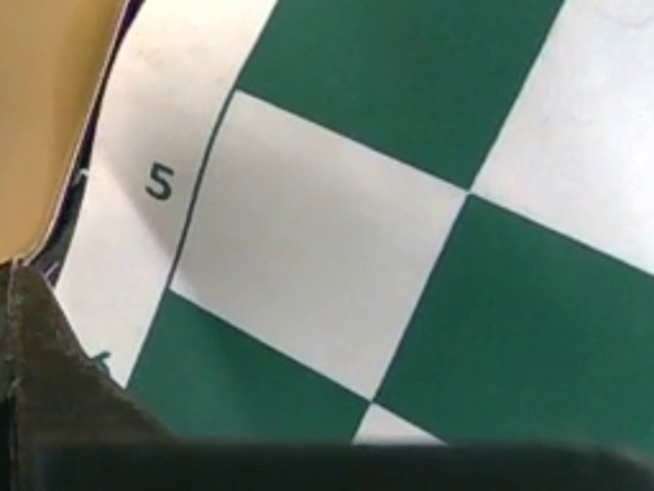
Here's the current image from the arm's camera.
Prompt: Give the depth of the surface at (519,257) relative to the camera. A rough figure will do.
Response: Approximately 166 mm

Prompt: Is the surface at (312,262) less than 300 mm out from the lens?
Response: Yep

Prompt: Could you estimate how far the surface at (399,384) is from the camera? A rough figure will do.
Response: Approximately 175 mm

Prompt: what is distance of the surface at (200,313) to the camera
A rough figure will do.
Response: Approximately 183 mm

Prompt: If I'm looking through this camera, how far away is the surface at (639,251)? A rough figure will do.
Response: Approximately 162 mm

